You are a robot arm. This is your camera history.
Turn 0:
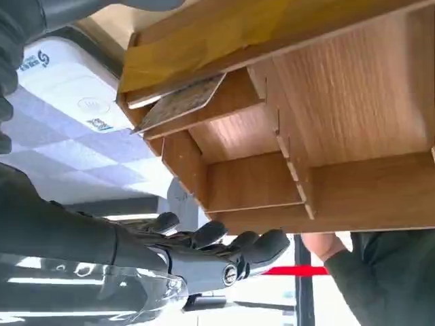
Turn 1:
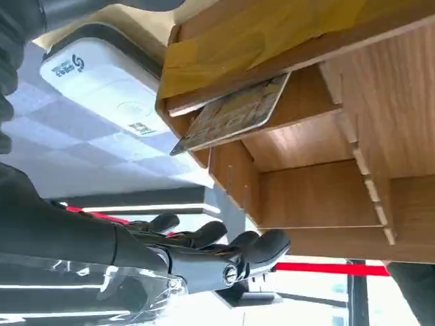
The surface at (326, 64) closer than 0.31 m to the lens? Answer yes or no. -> Yes
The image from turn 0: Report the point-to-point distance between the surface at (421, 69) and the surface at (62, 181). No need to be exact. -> 3.3 m
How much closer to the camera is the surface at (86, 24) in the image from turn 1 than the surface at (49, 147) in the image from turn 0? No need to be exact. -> 2.0 m
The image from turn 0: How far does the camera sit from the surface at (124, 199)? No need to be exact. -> 3.5 m
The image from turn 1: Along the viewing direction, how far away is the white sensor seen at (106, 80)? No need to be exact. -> 0.2 m
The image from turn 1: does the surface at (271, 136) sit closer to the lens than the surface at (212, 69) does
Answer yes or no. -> No
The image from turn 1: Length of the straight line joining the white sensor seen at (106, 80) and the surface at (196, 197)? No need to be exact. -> 3.2 m
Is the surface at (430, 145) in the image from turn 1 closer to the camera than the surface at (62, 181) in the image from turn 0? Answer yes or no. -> Yes
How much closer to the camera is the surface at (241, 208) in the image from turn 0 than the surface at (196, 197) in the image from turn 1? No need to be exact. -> 3.1 m
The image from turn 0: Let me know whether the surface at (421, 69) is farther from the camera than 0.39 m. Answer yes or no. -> No
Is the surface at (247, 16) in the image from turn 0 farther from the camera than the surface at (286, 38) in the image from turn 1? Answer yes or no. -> Yes
